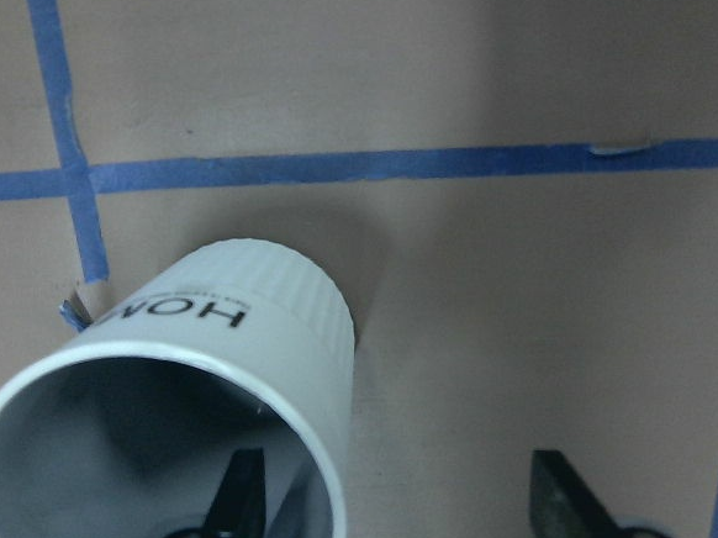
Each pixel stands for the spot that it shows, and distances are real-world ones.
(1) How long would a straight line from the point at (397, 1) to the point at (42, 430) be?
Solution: 0.157 m
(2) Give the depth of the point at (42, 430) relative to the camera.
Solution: 0.141 m
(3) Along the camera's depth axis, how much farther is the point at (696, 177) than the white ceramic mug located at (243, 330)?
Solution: 0.063 m
